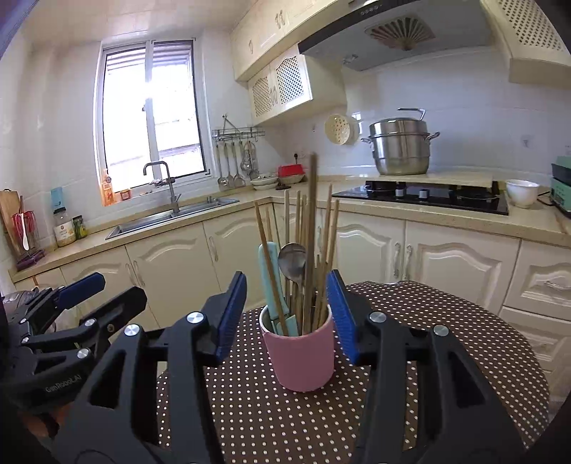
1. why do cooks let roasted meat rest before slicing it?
so it keeps more of its juices
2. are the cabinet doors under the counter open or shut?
the cabinet doors under the counter are shut.
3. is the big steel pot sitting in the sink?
no, it's over by the stove.
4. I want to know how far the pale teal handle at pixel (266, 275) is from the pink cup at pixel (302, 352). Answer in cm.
That's roughly 9.9 centimeters.
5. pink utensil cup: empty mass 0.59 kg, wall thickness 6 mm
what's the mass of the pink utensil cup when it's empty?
0.59 kg
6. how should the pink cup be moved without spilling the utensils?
grip it firmly around the body and keep it upright as you lift it slowly.
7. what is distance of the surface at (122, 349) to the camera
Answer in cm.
Approximately 5.1 centimeters.
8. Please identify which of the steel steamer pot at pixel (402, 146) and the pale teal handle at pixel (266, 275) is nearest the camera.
The pale teal handle is closest.
